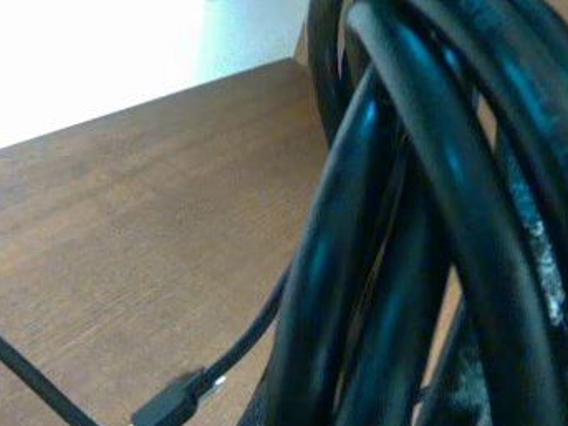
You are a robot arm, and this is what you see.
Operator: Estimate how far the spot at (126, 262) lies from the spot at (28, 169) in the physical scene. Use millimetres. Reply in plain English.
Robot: Just about 157 mm.
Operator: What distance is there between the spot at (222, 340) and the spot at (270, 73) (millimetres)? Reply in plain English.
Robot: Close to 510 mm.
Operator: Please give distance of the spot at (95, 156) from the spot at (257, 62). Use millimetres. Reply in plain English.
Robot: Roughly 349 mm.
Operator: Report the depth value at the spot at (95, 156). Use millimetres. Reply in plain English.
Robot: It's 602 mm away.
